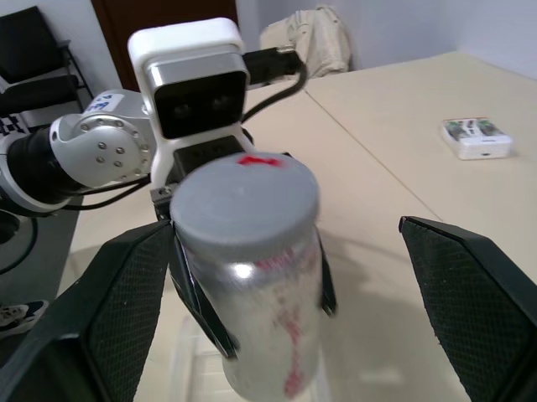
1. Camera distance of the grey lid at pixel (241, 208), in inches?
3.8 inches.
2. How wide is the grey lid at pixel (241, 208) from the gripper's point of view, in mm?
45 millimeters.
